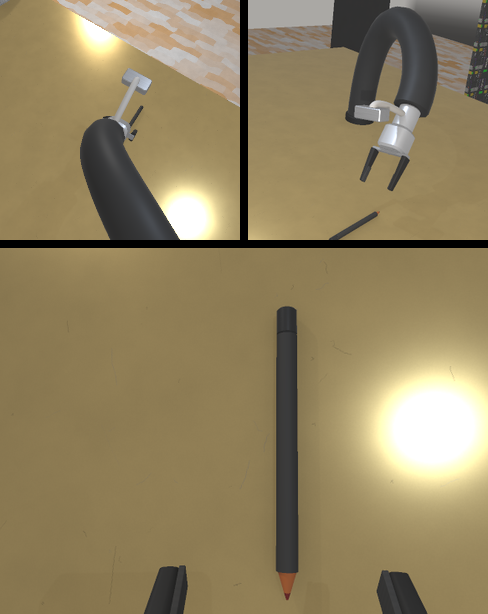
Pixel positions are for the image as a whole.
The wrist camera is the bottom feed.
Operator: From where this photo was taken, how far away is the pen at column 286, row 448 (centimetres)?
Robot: Approx. 20.8 cm
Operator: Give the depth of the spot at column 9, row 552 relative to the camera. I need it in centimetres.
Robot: Approx. 23.6 cm
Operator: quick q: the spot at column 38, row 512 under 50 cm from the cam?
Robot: Yes
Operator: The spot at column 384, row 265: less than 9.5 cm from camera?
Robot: No
